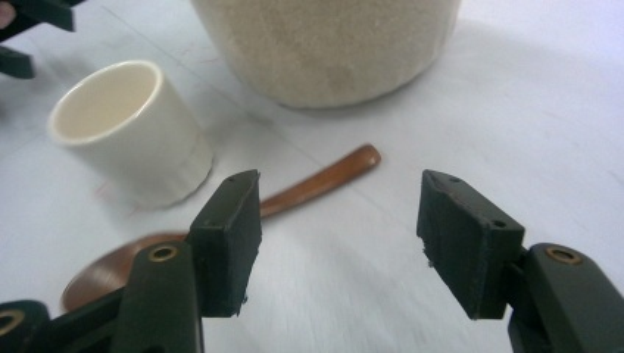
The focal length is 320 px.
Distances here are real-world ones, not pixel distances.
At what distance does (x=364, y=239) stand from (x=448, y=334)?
5.5 cm

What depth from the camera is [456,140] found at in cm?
18.6

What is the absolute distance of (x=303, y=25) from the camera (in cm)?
15.2

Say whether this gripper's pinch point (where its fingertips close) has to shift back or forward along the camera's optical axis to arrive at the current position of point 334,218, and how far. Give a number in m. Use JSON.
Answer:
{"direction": "forward", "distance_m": 0.062}

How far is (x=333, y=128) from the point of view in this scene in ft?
0.696

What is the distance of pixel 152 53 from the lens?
0.324 metres

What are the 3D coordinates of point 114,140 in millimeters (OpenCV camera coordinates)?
(-94, -17, 151)

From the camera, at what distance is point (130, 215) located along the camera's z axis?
0.207 m

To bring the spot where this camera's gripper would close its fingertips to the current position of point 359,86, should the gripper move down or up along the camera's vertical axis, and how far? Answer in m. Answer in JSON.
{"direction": "up", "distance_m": 0.061}

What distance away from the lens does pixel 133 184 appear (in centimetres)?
17.8

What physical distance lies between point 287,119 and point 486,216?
0.564 feet

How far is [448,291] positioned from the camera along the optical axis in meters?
0.142

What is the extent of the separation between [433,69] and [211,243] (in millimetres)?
209

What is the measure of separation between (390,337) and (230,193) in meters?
0.099

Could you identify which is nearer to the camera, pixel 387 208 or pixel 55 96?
pixel 387 208

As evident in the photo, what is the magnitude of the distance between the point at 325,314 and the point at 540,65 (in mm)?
206

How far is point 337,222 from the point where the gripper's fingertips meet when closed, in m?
0.062

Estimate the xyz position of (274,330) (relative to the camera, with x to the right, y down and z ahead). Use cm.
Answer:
(-1.7, 7.1, 14.8)

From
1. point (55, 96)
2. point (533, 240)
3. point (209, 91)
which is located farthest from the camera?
point (55, 96)

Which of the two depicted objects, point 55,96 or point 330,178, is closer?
point 330,178

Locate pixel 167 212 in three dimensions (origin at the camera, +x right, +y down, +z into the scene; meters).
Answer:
(-0.091, 0.022, 0.202)

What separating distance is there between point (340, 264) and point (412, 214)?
0.046m

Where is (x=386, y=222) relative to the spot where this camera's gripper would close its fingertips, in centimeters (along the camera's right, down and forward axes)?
(3.0, 1.6, 5.4)

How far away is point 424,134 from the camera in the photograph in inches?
7.62

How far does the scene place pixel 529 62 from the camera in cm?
21.0

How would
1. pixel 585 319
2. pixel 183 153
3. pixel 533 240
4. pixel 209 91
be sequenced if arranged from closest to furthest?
pixel 585 319 < pixel 533 240 < pixel 183 153 < pixel 209 91
